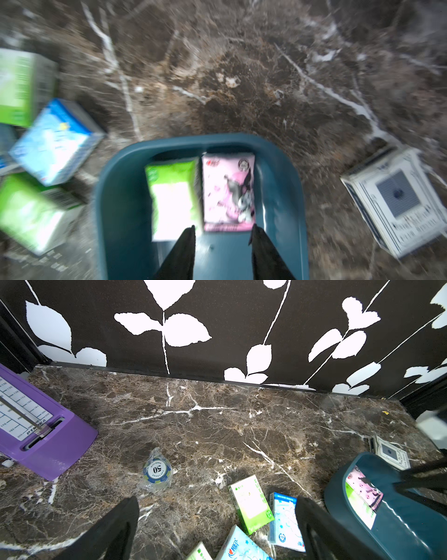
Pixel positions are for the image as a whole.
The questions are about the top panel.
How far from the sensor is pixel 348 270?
0.183m

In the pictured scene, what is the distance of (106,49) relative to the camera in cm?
18.5

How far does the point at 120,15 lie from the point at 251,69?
16.4 cm

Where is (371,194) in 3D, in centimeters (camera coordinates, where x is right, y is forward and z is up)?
(15.4, 16.0, -4.9)

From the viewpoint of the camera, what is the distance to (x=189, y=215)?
153 millimetres

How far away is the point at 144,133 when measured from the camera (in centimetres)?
18.7

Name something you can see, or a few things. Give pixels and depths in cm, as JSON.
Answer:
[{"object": "dark square", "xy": [397, 200], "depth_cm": 15.9}, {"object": "pink cartoon pack", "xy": [228, 191], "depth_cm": 15.1}, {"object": "green pack", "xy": [173, 196], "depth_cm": 15.1}]

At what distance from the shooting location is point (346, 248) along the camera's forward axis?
18.2 centimetres

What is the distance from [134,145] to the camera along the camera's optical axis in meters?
0.123

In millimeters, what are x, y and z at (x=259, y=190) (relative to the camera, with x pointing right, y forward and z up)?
(44, 182, -51)

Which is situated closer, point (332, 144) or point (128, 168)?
point (128, 168)

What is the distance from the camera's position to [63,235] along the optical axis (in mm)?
184

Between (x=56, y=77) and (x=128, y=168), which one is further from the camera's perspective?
(x=56, y=77)

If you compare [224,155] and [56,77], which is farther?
[56,77]

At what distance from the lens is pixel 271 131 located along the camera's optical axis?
18.1 cm

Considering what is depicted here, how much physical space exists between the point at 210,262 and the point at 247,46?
0.239 meters

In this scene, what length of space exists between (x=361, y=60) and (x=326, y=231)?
185 millimetres

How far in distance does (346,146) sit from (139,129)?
241mm
